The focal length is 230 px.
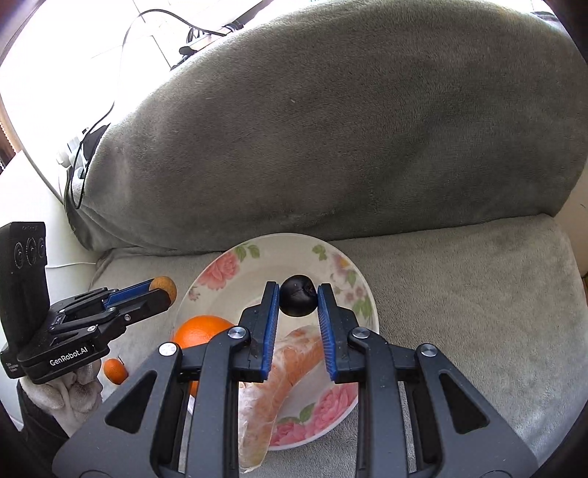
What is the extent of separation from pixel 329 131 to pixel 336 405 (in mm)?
167

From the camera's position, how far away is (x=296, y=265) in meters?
0.190

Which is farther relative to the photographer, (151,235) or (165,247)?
(165,247)

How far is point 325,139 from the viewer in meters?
0.135

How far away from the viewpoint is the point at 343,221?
0.197m

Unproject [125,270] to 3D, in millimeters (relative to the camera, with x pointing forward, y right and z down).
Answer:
(337, -321, 72)

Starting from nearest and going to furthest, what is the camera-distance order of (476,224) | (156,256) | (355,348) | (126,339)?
(355,348) → (476,224) → (126,339) → (156,256)

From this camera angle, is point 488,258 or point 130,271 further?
point 130,271

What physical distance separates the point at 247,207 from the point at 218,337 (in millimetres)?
144

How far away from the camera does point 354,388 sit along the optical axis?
10.5 centimetres

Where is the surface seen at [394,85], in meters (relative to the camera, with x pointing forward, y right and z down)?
(0.096, 0.054, -0.080)

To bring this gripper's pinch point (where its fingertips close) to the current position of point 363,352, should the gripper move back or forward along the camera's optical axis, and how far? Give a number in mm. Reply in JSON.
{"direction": "back", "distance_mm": 60}

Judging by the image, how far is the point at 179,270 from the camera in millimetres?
276

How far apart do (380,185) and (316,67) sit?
0.095m

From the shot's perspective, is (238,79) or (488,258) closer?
(238,79)

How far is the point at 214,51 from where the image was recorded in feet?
0.325

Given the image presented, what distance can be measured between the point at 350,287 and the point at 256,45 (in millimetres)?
164

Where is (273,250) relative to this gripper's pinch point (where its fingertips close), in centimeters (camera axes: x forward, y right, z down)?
(7.2, -2.1, -2.0)

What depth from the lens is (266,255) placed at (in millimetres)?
203

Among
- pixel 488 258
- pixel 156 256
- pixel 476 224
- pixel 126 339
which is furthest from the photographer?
pixel 156 256

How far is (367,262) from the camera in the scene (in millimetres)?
189

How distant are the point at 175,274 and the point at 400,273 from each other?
0.892 feet

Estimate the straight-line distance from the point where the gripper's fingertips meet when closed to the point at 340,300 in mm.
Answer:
42

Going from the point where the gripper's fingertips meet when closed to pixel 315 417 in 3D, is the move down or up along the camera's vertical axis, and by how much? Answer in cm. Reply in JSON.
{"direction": "down", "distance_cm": 7.6}

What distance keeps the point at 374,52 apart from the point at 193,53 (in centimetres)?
14.9

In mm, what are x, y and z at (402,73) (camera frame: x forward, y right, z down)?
(89, 58, -85)

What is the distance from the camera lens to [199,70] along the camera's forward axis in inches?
4.19
